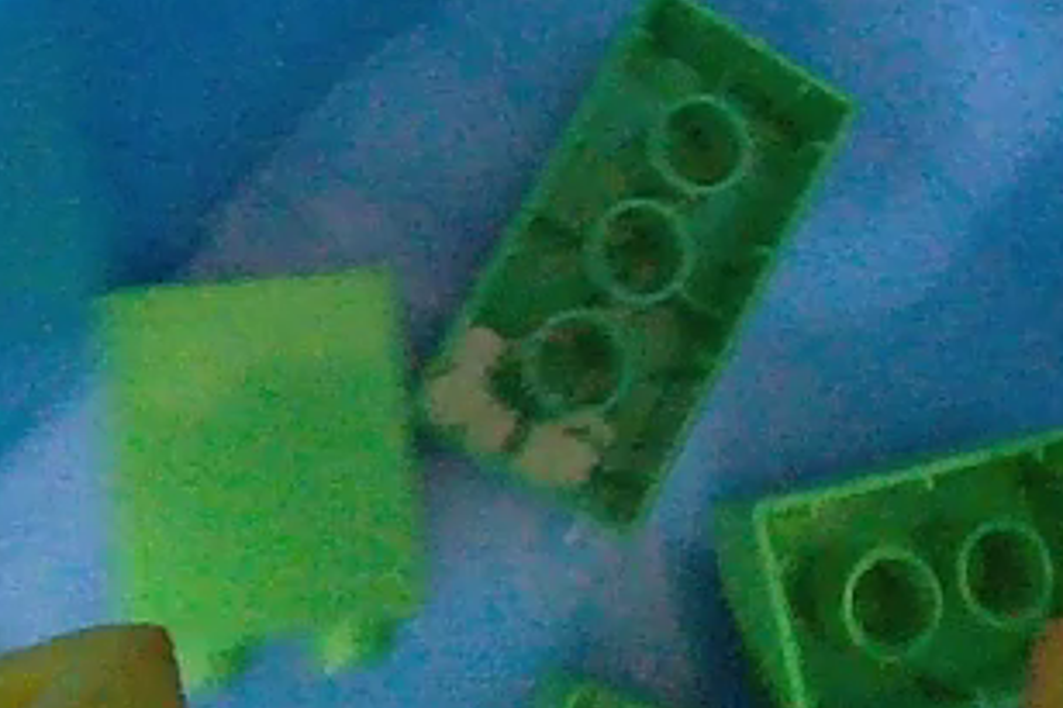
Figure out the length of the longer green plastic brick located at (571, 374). 6.4 cm.
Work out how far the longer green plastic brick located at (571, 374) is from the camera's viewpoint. 17.7 cm.
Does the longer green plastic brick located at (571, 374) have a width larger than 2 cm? Yep.
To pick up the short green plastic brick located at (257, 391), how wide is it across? 3.1 cm.
